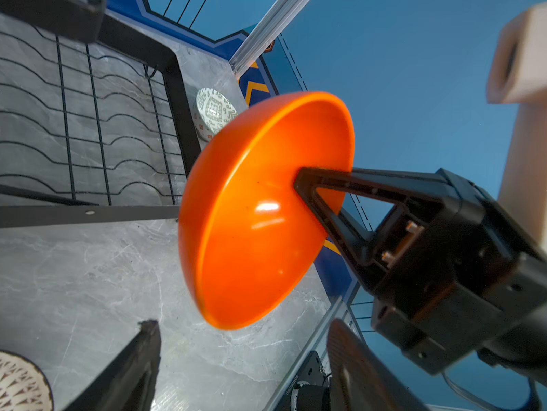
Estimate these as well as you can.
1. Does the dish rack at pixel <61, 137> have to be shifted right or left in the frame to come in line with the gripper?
right
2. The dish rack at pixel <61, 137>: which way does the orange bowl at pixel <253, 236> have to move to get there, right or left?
left
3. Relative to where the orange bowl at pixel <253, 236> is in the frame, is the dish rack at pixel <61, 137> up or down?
up
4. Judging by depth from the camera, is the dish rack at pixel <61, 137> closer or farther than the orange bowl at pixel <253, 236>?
farther
